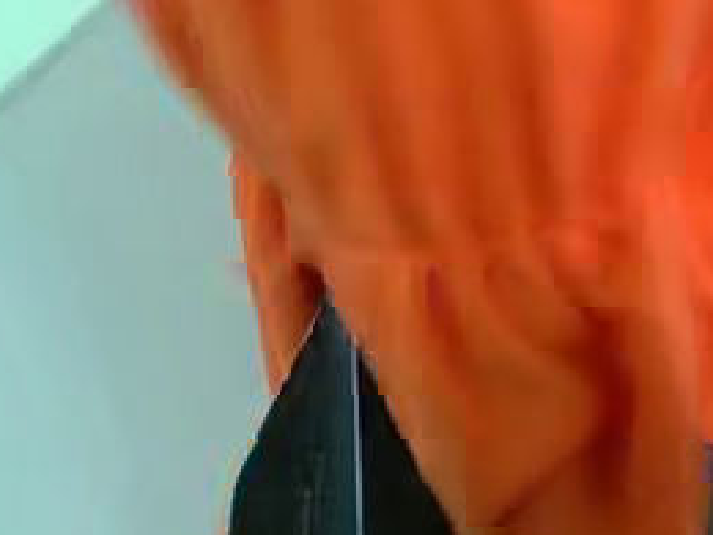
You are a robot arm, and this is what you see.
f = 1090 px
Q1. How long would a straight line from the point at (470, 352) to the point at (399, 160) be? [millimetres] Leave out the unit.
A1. 12

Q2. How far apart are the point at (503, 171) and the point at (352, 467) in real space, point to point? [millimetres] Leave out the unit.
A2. 19

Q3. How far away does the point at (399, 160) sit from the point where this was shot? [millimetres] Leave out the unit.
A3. 61

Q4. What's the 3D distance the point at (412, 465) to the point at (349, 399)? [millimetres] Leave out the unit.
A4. 6

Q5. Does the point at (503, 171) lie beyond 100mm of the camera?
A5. Nope

